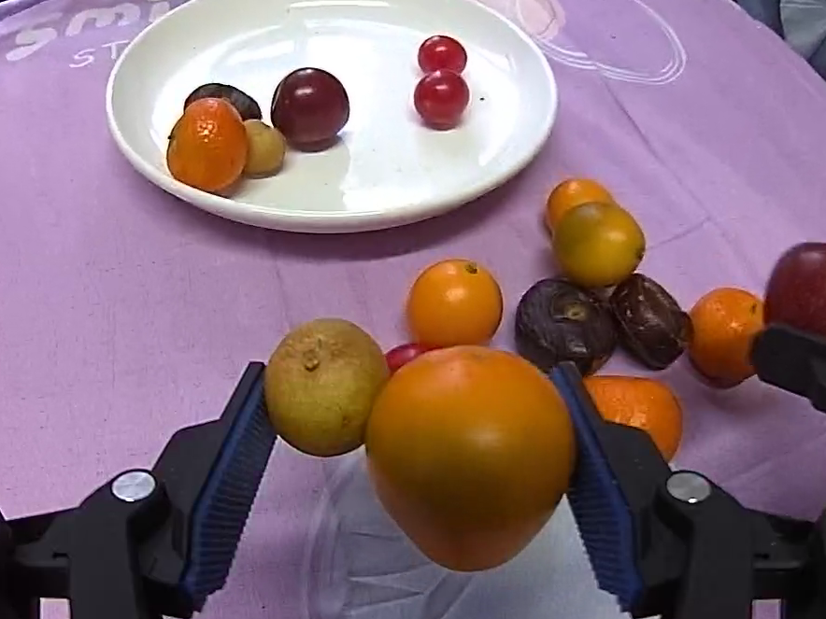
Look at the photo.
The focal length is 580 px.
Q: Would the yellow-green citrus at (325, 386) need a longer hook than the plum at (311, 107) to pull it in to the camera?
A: No
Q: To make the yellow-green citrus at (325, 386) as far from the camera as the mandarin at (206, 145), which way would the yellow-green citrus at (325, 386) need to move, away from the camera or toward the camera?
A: Away from the camera
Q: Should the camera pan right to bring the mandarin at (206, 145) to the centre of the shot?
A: No
